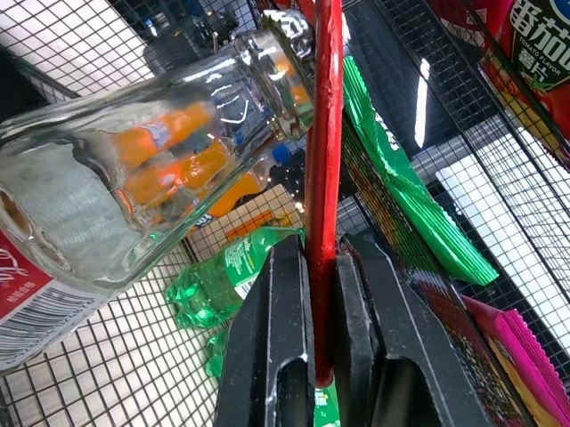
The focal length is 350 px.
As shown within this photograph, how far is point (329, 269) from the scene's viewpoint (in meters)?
0.076

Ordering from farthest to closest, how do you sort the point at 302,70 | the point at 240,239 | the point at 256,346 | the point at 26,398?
the point at 240,239, the point at 26,398, the point at 302,70, the point at 256,346

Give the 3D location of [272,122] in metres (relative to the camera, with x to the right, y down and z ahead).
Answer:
(-0.002, -0.025, 0.098)

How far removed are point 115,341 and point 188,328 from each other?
0.099m

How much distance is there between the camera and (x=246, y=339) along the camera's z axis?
0.210 feet

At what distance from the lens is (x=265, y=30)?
9.4cm

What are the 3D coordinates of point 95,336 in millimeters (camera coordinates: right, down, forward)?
(-113, 76, 213)

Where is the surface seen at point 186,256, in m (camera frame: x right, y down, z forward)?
(-0.106, 0.050, 0.393)

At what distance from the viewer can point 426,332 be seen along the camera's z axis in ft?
0.207

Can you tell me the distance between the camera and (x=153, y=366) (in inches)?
9.78

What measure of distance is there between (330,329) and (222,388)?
0.028 meters

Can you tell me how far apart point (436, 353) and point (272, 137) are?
6.9 centimetres

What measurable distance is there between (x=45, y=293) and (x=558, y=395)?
21.1 cm

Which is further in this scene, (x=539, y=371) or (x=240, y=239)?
(x=240, y=239)

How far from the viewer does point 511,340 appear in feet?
0.539

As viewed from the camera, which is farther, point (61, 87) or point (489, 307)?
point (61, 87)

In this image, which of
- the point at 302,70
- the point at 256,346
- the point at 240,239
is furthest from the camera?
the point at 240,239

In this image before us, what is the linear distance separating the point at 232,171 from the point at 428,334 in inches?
2.67

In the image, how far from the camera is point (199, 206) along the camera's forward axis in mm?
106

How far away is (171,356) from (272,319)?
0.801 ft

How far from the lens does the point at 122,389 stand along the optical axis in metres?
0.211

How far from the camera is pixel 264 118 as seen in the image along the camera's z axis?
98 mm

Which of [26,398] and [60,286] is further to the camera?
[26,398]
